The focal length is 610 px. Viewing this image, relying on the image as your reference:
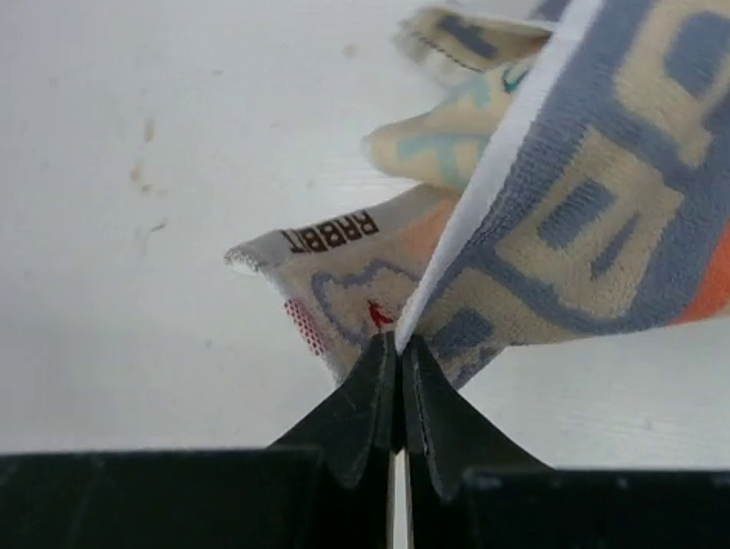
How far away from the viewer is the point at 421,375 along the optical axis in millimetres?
111

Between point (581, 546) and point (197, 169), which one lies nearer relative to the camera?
point (581, 546)

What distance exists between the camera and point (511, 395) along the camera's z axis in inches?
13.35

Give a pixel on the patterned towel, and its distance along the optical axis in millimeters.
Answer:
(640,188), 163 millimeters

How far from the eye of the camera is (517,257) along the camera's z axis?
0.513ft

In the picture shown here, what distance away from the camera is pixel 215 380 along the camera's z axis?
0.43 m

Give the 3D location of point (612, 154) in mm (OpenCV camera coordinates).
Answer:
(66, -32, 157)

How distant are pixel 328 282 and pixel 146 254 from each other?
12.41 inches

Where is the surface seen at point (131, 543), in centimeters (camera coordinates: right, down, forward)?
(-1.2, 1.4, 3.2)

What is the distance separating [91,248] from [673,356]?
16.14 inches

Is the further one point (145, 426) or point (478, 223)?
point (145, 426)

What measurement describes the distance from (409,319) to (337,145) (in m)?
0.25

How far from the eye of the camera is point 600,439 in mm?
319

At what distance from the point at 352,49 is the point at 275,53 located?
0.06m

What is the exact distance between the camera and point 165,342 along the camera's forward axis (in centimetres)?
44.8

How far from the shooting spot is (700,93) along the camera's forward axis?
0.16 metres

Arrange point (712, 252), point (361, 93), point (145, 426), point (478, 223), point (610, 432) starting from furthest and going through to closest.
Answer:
point (145, 426)
point (361, 93)
point (610, 432)
point (712, 252)
point (478, 223)

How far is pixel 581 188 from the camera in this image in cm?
15.7
